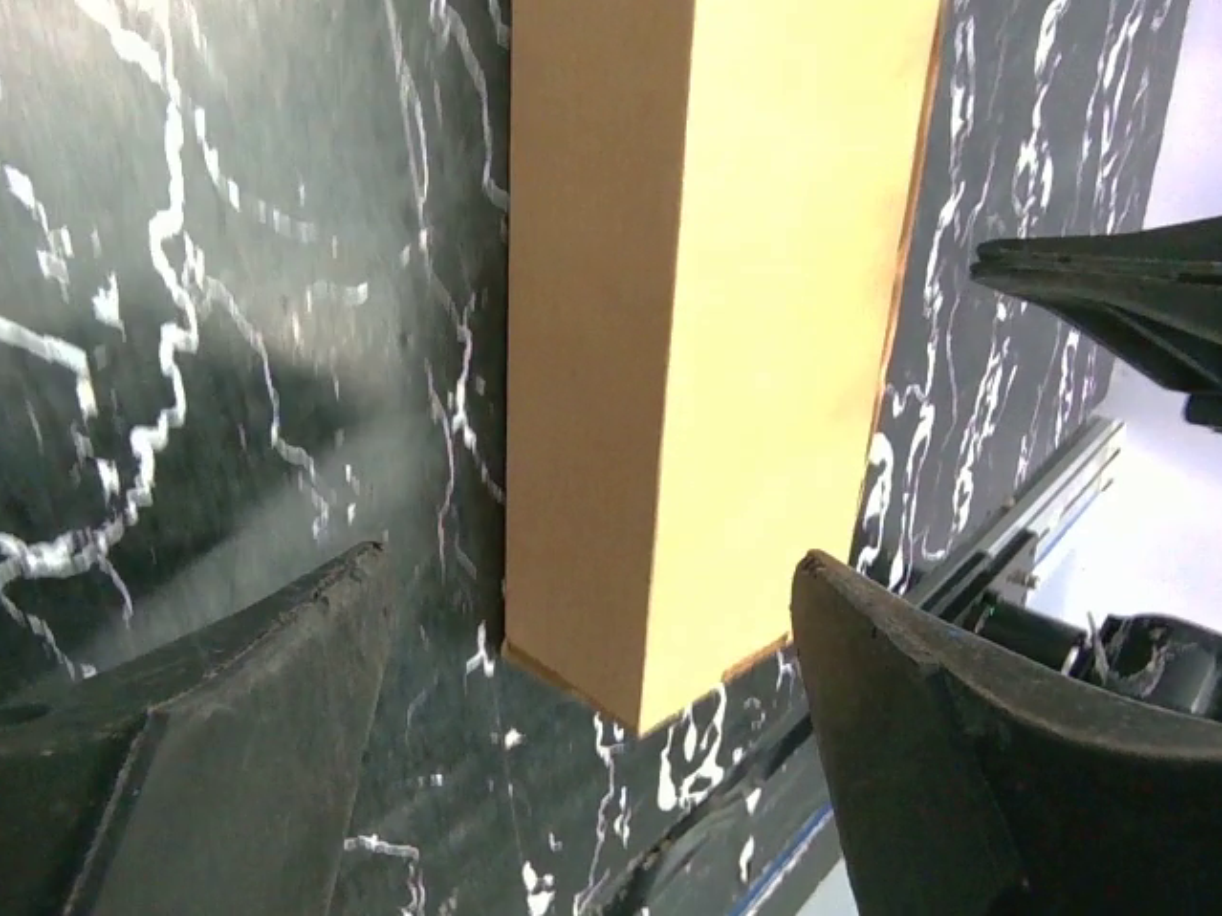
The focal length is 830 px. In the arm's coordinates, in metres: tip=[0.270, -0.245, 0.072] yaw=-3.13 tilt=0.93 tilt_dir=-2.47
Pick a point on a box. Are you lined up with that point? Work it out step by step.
Box: at (721, 117)
Going straight down, the gripper lands at: (409, 482)
Gap right in the image ≈ 0.038 m
Gap up in the image ≈ 0.075 m
Image right, in the arm's axes = (cos(yaw), sin(yaw)) = (cos(-3.13), sin(-3.13)) = (-1.000, -0.012)
Image up, in the arm's axes = (-sin(yaw), cos(yaw)) = (0.012, -1.000)
Move = gap right × image right + gap up × image up = 0.038 × (-1.000, -0.012) + 0.075 × (0.012, -1.000) = (-0.037, -0.075) m
Goal = tip + move = (0.270, -0.245) + (-0.037, -0.075) = (0.233, -0.320) m
Distance to move = √((-0.037)² + (-0.075)²) = 0.084 m
Lined up (within 0.02 m)? 0.084 ≥ 0.02, so no
